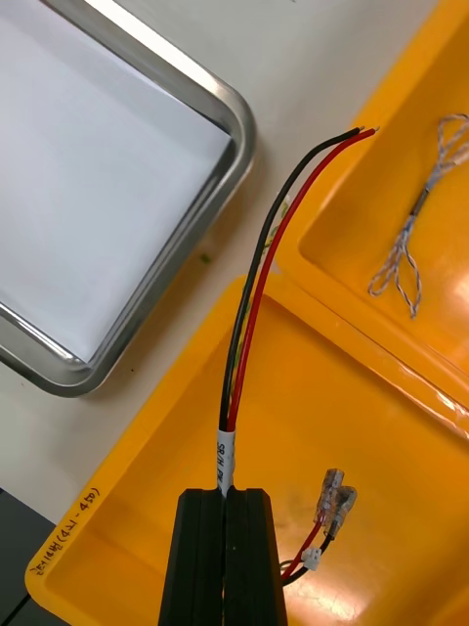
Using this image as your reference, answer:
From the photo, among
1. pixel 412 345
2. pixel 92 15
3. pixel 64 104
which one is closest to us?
pixel 412 345

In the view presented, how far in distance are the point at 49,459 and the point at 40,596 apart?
102mm

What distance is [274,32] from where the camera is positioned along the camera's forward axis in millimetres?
270

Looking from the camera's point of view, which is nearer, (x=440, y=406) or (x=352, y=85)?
(x=440, y=406)

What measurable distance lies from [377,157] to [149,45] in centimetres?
17.4

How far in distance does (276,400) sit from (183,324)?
0.321 feet

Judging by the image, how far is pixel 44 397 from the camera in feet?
1.096

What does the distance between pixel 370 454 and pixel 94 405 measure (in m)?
0.237

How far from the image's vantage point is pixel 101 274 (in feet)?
1.006

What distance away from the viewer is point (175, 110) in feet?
0.918

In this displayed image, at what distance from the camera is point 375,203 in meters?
0.283

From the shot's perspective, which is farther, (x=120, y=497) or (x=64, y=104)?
(x=120, y=497)

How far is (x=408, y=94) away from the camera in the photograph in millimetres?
211

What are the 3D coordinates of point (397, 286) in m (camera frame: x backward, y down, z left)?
(-0.291, -0.020, -0.130)

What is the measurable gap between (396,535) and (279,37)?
406 millimetres

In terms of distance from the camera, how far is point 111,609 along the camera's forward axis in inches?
11.94

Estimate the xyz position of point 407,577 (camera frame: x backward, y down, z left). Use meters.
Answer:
(-0.336, 0.233, -0.160)

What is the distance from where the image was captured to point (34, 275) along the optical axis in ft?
1.020

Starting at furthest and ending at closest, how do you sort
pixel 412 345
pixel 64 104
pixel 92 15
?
1. pixel 64 104
2. pixel 92 15
3. pixel 412 345

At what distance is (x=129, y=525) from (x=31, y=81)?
0.375 meters

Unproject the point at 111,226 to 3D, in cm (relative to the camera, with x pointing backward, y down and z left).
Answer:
(-29.9, -6.7, 8.9)

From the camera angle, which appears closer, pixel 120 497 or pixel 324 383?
pixel 324 383

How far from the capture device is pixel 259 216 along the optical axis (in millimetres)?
293
